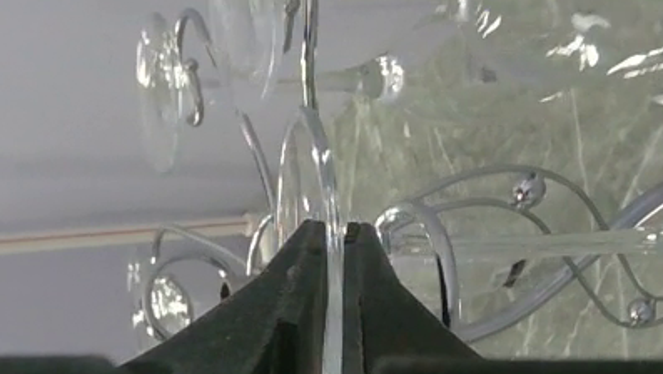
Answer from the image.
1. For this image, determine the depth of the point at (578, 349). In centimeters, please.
56.6 cm from the camera.
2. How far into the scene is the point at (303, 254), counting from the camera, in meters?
0.120 m.
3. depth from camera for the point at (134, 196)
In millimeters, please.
The depth is 1098 mm.
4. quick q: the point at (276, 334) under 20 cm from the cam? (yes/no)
yes
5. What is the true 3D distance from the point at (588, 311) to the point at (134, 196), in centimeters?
73.8 cm or so.
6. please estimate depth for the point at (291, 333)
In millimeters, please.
About 90 mm.
